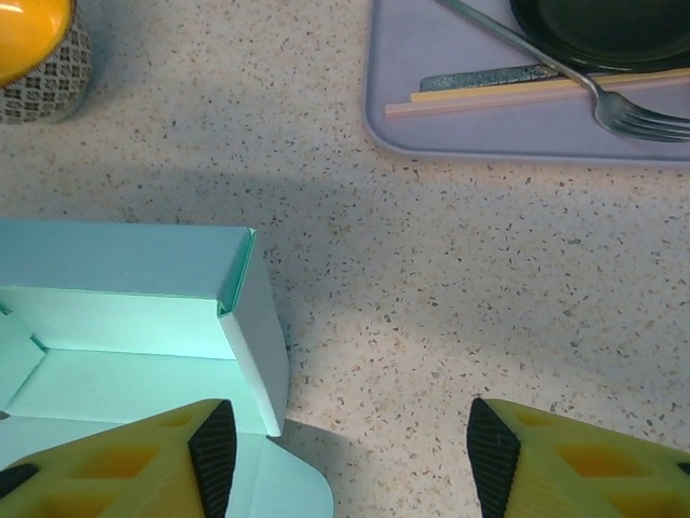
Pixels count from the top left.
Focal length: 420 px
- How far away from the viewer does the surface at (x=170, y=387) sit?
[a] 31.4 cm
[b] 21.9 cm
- b
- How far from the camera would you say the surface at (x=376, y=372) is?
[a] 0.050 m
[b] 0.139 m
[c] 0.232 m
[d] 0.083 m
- c
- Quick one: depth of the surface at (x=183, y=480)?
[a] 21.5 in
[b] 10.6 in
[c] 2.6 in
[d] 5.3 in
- c
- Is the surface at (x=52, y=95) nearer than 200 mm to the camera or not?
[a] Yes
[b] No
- b
